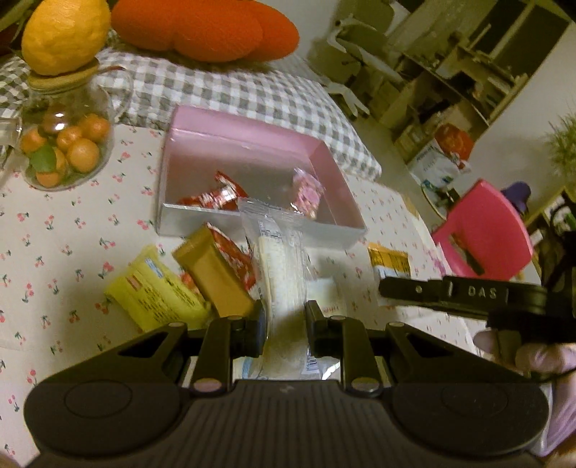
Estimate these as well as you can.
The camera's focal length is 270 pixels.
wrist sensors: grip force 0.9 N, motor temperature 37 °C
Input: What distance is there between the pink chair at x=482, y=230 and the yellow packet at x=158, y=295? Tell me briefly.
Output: Straight line: 74.3 centimeters.
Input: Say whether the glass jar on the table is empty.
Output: No, the glass jar has orange fruit in it.
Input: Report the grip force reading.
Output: The grip force is 0.9 N.
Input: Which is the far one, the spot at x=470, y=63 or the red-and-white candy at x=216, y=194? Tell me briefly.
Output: The spot at x=470, y=63 sits farther back.
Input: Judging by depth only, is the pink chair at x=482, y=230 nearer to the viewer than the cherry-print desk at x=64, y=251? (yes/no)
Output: No
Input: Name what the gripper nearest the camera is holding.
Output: a clear plastic-wrapped white item
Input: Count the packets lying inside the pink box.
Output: two packets
